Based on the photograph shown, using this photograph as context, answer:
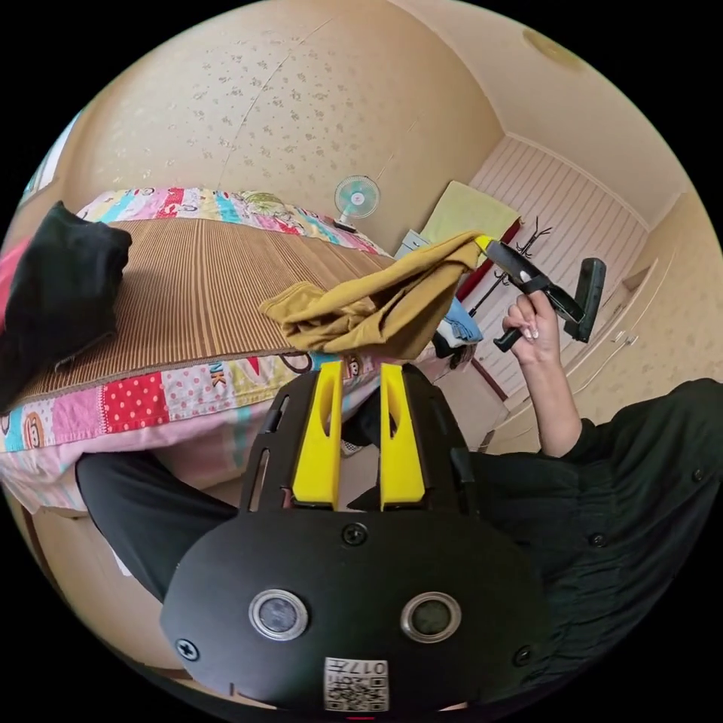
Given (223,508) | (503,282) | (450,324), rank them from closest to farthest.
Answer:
(223,508) → (450,324) → (503,282)

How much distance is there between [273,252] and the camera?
2.309ft

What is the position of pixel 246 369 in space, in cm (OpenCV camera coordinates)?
(-20.7, 0.2, 33.8)

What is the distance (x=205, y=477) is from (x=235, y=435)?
0.680ft

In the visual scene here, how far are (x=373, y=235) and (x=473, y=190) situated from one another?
1.396 m

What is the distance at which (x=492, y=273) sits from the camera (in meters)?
2.148

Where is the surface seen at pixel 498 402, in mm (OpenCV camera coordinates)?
(1704, 438, 2371)

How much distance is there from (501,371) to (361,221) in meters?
2.451

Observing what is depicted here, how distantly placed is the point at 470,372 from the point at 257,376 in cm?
268.6

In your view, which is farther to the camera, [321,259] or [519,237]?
[519,237]

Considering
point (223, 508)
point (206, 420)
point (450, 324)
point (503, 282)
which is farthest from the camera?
point (503, 282)

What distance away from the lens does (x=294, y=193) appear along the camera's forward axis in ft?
4.562

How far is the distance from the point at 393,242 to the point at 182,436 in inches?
112.33

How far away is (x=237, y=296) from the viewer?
44.1 cm

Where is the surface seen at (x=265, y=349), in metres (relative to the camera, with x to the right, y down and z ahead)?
(-0.191, -0.035, 0.382)

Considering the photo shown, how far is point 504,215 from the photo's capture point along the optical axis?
5.494ft

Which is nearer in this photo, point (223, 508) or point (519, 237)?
point (223, 508)

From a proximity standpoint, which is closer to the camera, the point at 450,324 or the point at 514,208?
the point at 450,324

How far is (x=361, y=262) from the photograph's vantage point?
1.119 m

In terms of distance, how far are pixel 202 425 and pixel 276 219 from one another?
4.372 feet

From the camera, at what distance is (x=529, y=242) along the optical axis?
167.4 centimetres

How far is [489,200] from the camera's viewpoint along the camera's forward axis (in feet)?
5.675

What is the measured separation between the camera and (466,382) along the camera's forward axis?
232.6 cm
